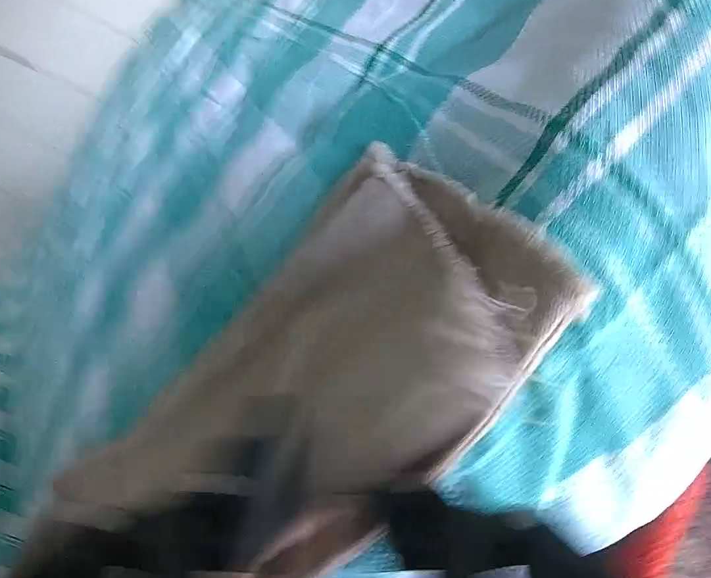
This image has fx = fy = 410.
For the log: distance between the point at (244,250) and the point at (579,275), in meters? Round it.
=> 0.23 m
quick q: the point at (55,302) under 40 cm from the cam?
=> no
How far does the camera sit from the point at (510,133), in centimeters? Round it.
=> 14 cm
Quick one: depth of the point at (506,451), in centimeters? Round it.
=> 12 cm
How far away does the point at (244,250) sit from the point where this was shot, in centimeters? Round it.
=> 28 cm
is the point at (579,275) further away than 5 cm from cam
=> yes
